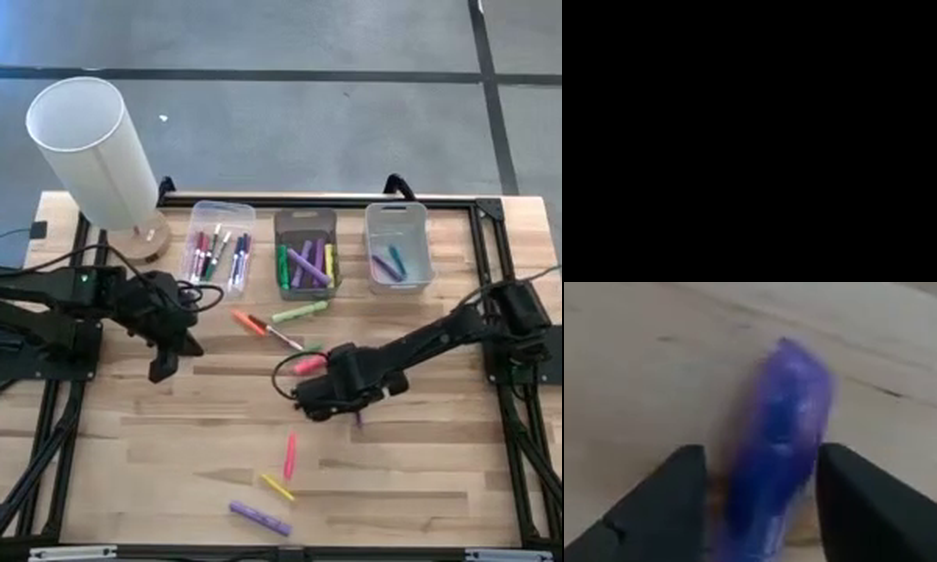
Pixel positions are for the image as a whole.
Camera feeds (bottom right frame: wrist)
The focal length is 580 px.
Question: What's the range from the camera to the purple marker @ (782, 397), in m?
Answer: About 0.103 meters.

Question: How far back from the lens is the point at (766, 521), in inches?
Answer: About 4.2 inches.

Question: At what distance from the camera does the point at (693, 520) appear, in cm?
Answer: About 8.6 centimeters.

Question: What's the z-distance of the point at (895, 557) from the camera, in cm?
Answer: About 7.3 centimeters.

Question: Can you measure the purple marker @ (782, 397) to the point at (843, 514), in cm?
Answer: About 2.4 centimeters.

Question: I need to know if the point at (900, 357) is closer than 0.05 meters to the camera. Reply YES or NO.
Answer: NO.

